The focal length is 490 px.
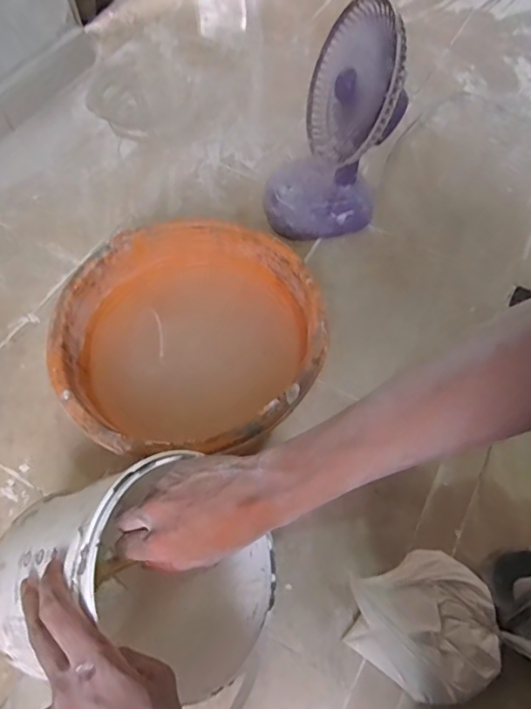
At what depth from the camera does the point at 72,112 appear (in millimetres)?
936

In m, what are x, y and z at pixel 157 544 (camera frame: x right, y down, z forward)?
(-0.075, 0.132, 0.341)

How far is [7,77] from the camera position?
865 mm

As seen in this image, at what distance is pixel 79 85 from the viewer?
0.96m

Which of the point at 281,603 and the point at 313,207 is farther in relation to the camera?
the point at 313,207

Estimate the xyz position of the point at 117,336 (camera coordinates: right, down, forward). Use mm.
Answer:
(-172, -21, 577)

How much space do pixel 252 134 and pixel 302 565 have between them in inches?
28.73

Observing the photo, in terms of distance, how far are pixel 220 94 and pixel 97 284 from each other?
606mm

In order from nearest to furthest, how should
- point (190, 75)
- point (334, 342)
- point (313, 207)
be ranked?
point (334, 342), point (313, 207), point (190, 75)

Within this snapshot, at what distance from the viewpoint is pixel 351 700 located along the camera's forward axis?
49.7 centimetres

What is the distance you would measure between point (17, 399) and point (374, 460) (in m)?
0.51

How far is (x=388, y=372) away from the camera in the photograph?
68.1 centimetres

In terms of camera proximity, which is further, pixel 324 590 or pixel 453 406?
pixel 324 590

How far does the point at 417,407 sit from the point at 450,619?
1.023 ft

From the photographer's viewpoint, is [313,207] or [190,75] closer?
[313,207]

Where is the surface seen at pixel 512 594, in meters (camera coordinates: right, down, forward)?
(0.267, 0.260, 0.526)

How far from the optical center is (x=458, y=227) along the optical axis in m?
0.81

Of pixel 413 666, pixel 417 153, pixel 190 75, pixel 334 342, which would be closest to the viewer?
pixel 413 666

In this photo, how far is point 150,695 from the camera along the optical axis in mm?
294

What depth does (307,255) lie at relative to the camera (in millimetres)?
782

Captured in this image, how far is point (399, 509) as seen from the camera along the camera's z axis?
58.4 cm

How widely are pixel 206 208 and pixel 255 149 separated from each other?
0.531 ft

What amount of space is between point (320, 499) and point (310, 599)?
0.895 feet
